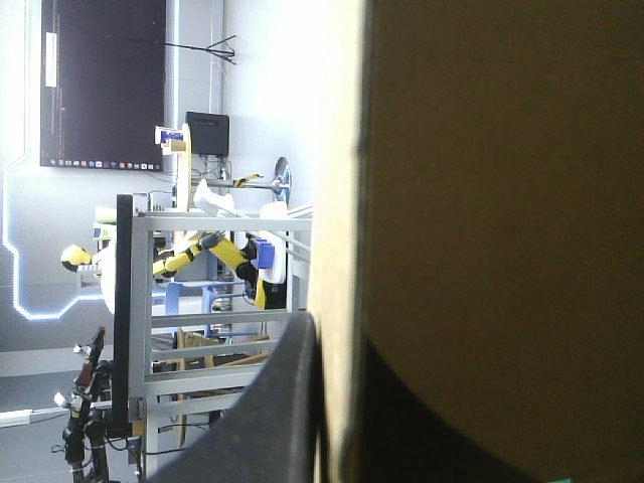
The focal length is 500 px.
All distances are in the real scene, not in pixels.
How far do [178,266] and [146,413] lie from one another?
1.74 meters

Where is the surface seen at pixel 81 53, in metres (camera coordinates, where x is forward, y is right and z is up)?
(5.912, -2.789, 1.916)

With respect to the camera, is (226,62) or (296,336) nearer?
(296,336)

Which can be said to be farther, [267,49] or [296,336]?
[267,49]

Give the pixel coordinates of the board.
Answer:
[503, 201]

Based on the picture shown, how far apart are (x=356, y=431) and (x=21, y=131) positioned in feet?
22.00

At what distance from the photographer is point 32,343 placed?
572.3 centimetres

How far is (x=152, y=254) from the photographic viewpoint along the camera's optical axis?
1831mm

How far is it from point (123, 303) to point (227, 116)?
4.83 meters

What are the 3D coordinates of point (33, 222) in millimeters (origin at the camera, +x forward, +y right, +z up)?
(5781, -3271, -74)

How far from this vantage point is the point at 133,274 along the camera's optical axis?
5.692 feet

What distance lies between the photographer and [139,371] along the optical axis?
1747 mm

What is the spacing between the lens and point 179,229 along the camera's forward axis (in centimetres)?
178.5

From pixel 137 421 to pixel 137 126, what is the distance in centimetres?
495.7

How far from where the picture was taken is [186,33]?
6.30 meters

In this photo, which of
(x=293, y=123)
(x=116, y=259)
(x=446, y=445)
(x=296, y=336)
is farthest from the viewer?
(x=293, y=123)

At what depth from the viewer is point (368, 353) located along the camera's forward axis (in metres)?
0.09

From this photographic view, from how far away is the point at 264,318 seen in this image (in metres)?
2.80
